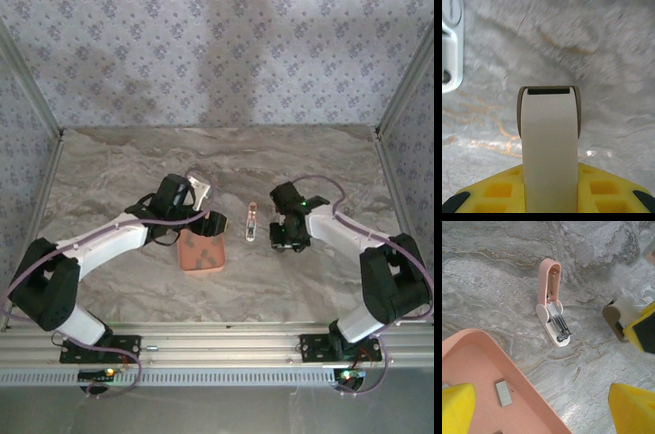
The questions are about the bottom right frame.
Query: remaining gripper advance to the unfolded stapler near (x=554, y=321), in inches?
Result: 5.6 in along the approach axis.
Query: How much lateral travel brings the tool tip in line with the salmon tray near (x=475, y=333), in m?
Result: Around 0.065 m left.
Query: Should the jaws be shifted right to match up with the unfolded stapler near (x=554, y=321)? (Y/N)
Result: Y
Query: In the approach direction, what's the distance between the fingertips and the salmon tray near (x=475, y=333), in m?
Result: I'd say 0.082 m.
